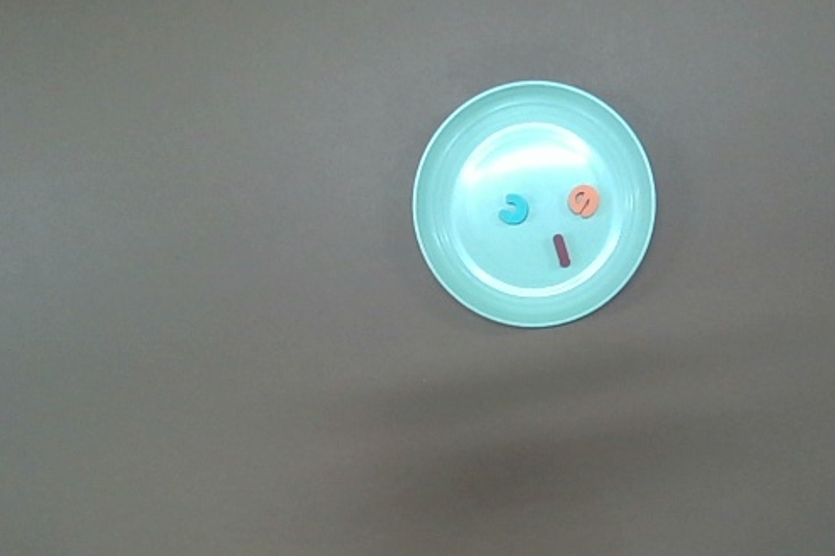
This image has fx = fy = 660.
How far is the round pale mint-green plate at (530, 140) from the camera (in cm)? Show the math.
Actual size ≈ 19.7 cm
Opposite edges: (534, 81), (534, 326)
Apparent size = 326 - 81 = 245 px
Distance = focal length × actual size / apparent size = 660 × 19.7 / 245 = 53.1 cm
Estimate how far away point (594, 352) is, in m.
0.575
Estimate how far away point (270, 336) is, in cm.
58.2
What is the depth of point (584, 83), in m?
0.539
